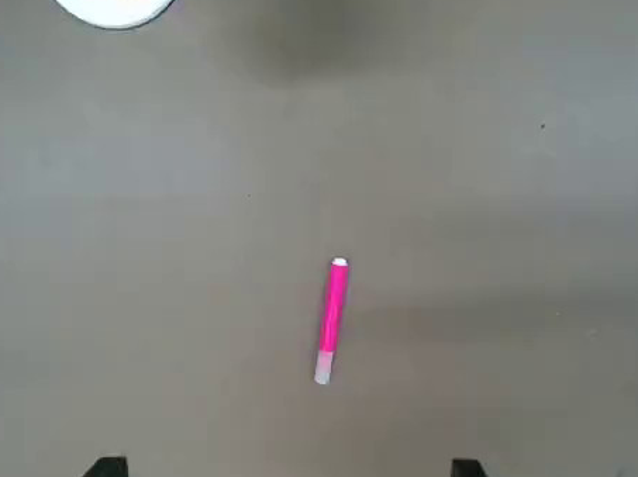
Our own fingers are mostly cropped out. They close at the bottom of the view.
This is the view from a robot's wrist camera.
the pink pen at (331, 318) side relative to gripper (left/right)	right
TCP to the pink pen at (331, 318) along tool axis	15.9 inches
